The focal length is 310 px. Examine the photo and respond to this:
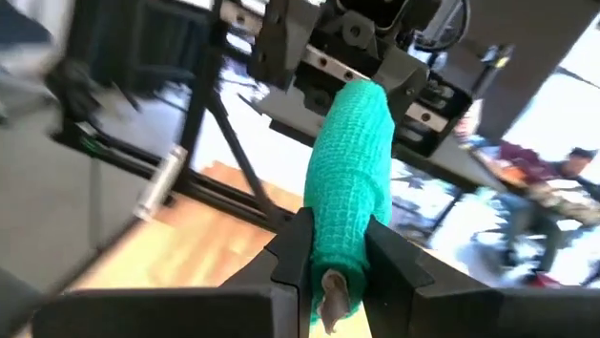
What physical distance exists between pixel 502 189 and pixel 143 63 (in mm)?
2549

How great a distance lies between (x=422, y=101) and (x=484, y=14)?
3289 mm

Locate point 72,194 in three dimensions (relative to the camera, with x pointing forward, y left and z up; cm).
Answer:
(151.0, 110.7, -12.3)

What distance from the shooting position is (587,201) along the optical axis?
1933 mm

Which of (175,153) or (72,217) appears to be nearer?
(175,153)

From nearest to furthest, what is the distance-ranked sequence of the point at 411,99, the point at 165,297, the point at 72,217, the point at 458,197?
1. the point at 165,297
2. the point at 411,99
3. the point at 72,217
4. the point at 458,197

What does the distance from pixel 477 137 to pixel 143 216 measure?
10.275ft

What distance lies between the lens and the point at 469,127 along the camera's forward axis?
2766 mm

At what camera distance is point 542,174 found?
192.2 cm

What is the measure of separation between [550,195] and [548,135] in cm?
159.3

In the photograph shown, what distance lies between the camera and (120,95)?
251.5 cm

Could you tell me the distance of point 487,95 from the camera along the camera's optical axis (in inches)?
118.96

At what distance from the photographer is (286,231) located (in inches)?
3.40

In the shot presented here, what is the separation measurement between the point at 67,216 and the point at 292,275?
170.7 centimetres

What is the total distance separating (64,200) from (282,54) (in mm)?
1710

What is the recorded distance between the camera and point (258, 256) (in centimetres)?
7.2

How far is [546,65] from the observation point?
279.6 centimetres

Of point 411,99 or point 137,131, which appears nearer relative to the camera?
point 411,99

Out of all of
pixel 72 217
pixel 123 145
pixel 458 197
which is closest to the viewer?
pixel 123 145

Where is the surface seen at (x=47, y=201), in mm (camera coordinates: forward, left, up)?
(1421, 1155, -151)

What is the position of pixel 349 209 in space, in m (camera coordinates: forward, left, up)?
(0.091, -0.015, -0.012)

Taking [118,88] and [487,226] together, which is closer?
[118,88]

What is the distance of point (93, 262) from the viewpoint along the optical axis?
0.46 metres
